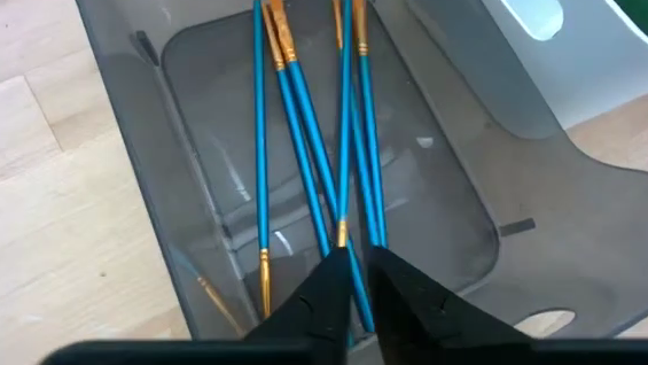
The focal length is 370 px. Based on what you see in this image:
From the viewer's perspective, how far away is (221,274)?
16.1 centimetres

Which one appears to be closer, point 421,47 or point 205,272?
point 205,272

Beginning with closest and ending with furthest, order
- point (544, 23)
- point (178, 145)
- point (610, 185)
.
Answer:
1. point (544, 23)
2. point (178, 145)
3. point (610, 185)

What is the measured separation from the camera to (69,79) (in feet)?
0.590

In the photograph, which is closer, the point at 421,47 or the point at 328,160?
the point at 328,160

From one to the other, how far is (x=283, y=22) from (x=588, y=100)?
0.143 metres

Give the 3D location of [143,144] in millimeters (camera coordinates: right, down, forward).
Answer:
(-84, -18, 173)

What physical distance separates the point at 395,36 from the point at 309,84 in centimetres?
5.8

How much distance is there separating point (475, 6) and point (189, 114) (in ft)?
0.466

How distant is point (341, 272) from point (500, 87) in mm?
145

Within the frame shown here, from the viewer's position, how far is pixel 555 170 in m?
0.198

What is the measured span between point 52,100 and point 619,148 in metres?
0.297

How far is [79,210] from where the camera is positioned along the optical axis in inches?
6.40

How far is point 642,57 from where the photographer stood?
12.2 cm

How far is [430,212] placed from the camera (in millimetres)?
182

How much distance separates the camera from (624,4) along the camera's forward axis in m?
0.136

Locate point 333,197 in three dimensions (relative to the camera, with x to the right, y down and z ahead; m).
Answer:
(0.004, 0.007, 0.173)

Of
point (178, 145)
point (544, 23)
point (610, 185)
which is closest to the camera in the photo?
point (544, 23)

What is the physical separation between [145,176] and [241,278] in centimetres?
6.5

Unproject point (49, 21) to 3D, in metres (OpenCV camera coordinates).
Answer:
(-0.139, -0.082, 0.188)

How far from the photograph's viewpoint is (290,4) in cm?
20.5

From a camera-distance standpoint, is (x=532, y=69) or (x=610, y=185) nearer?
(x=532, y=69)

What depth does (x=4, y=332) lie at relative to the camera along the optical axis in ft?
0.478
